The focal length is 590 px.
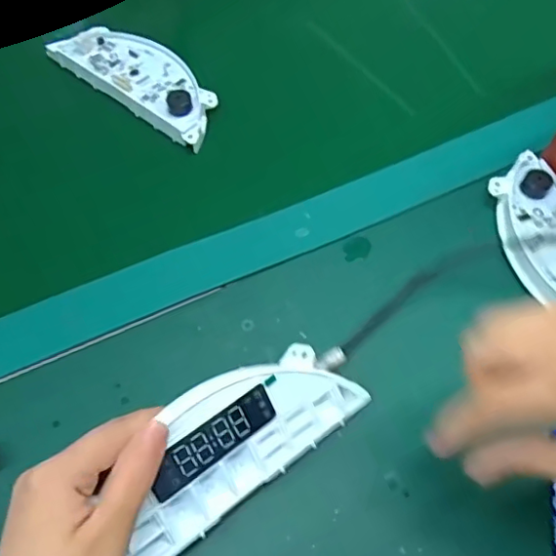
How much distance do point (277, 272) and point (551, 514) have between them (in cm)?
22.1

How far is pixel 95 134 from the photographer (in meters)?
0.975

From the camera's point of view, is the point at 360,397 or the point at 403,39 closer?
the point at 360,397

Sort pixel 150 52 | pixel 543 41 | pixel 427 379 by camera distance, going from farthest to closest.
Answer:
pixel 543 41
pixel 150 52
pixel 427 379

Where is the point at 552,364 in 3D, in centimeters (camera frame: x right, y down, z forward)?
(11.5, 3.6, 24.6)

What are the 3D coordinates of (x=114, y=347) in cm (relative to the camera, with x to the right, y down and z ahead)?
(-10.4, 4.5, 37.5)

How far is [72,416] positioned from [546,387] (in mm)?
266

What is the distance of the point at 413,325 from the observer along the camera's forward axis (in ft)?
1.260

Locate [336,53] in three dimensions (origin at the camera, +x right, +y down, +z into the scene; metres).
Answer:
(0.055, -0.214, 0.558)

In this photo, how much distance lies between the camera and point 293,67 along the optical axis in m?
0.564

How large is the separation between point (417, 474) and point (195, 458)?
132 millimetres

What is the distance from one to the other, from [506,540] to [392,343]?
0.413 ft

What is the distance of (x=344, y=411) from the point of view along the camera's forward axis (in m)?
0.344

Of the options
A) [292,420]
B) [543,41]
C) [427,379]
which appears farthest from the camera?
[543,41]

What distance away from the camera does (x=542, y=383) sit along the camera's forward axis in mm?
243

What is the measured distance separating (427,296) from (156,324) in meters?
0.183

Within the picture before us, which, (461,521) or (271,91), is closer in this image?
(461,521)

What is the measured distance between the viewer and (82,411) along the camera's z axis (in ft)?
1.182

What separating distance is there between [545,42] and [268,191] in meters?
0.324

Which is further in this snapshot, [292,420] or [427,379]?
[427,379]

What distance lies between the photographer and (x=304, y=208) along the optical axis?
0.443m

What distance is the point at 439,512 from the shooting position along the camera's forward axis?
330 millimetres

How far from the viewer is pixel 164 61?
52.3cm
